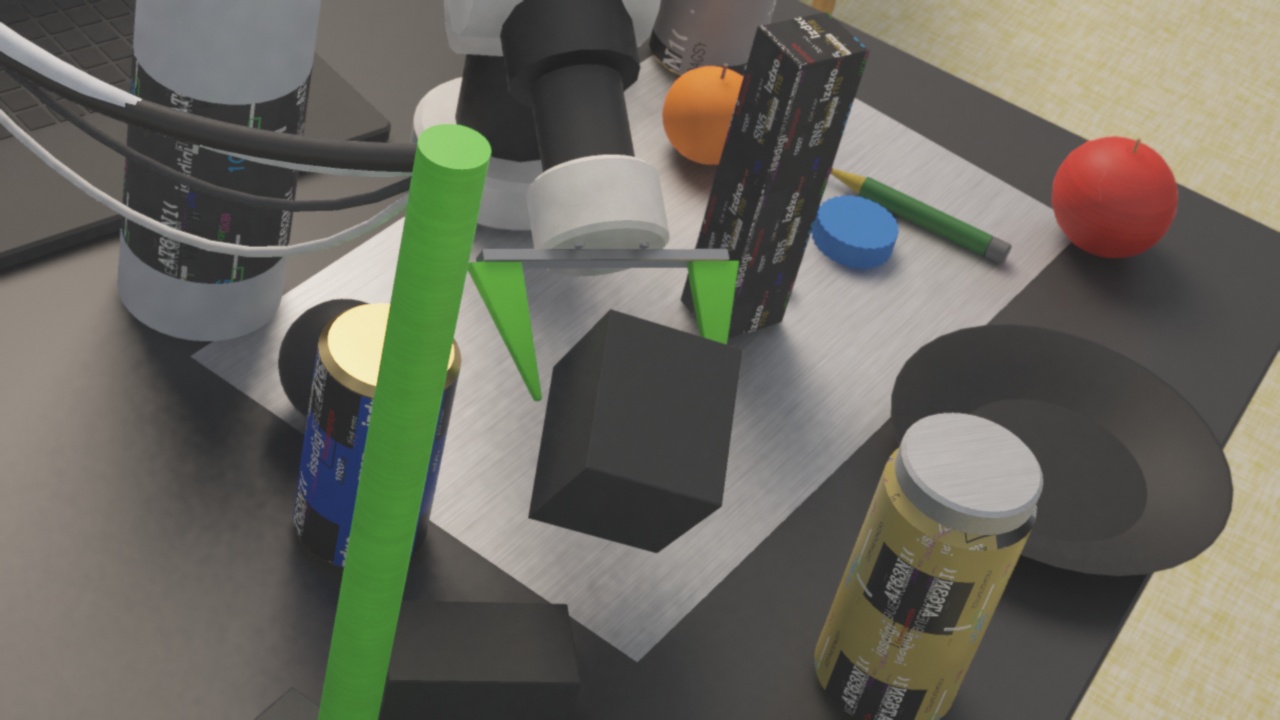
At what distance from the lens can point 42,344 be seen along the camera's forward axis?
117.9 cm

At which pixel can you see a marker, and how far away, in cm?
(926, 216), 140.1 cm

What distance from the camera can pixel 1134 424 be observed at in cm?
129.6

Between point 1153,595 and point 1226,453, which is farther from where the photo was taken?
point 1226,453

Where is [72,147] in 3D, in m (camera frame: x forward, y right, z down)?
(1.283, -0.318, -0.119)

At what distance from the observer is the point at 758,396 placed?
126.2cm

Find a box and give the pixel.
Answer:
[481,662]

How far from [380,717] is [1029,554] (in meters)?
0.357

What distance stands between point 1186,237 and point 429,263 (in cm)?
79.8

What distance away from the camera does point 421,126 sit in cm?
132.5

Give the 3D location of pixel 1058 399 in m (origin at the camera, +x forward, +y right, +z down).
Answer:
(1.305, 0.239, 0.023)

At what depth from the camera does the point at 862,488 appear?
4.017ft

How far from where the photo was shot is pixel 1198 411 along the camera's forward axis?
1332mm

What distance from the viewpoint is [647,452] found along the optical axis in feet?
3.370

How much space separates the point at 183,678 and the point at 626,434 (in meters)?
0.230

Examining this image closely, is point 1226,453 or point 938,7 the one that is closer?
point 1226,453

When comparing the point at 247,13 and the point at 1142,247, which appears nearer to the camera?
the point at 247,13

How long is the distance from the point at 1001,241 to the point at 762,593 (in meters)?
0.345

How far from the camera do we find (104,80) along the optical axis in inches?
52.46
